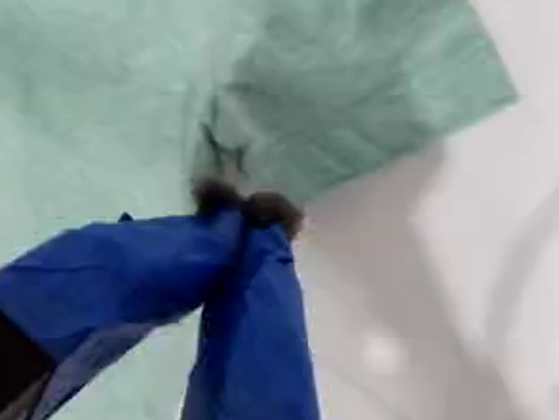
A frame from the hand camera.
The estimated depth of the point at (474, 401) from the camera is 11.5 in.
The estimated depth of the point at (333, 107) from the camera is 11.3 in.
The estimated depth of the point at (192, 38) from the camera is 11.6 in.
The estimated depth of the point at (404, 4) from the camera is 11.0 in.
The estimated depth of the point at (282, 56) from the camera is 11.3 in.
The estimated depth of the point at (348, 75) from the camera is 11.1 in.
